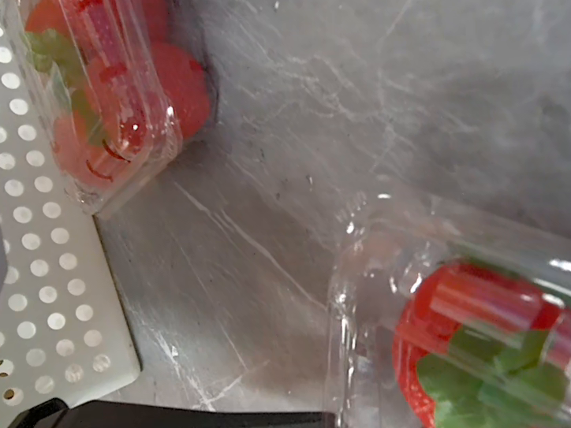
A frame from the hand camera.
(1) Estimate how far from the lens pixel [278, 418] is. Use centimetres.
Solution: Depth: 14.5 centimetres.
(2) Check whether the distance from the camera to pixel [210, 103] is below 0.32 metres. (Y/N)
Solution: Y
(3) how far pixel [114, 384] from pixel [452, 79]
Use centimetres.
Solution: approx 26.8 centimetres
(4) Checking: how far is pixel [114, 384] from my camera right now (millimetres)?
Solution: I'd say 321 millimetres.
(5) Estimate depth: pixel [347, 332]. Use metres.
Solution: Approximately 0.173 metres.
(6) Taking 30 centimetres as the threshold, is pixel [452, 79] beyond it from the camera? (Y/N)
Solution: N
